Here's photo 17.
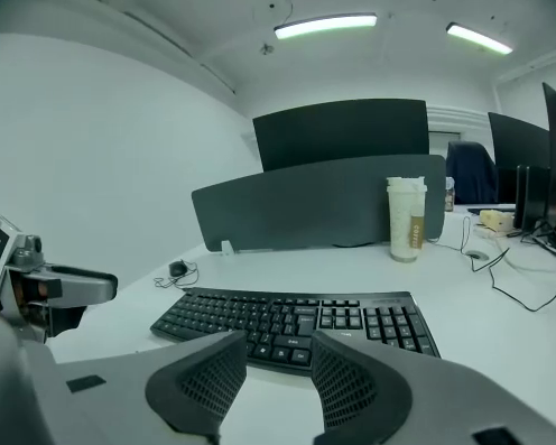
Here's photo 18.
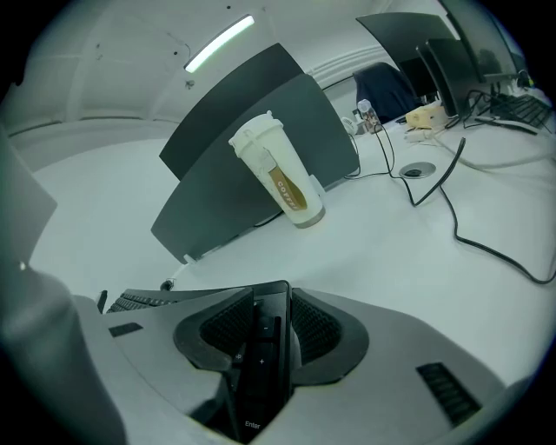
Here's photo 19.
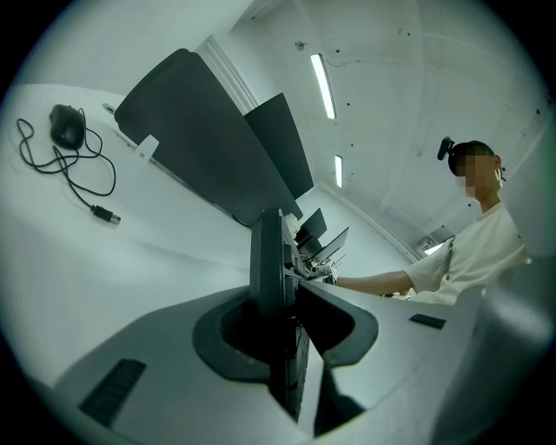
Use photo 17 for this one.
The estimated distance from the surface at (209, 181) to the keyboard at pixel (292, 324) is 213.3 centimeters.
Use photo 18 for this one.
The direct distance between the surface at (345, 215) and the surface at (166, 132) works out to 342.5 centimeters.
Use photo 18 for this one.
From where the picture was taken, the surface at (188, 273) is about 46.8 centimeters away.
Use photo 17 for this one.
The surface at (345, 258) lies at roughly 42.4 centimeters from the camera.
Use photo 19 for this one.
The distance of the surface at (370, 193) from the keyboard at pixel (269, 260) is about 478.2 centimeters.
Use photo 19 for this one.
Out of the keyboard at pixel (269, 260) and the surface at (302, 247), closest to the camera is the keyboard at pixel (269, 260).
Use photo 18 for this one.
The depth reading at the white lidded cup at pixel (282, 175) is 16.5 centimeters.
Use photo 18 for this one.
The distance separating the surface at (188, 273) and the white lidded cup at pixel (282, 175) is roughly 55.2 centimeters.
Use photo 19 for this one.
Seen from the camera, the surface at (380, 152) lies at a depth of 243.8 centimeters.
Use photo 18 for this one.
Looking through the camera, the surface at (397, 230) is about 11.2 centimeters away.
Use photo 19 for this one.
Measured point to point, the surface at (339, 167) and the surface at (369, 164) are 81.3 centimeters apart.
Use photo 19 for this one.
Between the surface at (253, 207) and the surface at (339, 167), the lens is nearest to the surface at (253, 207).
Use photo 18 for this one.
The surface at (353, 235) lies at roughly 15.0 centimeters from the camera.
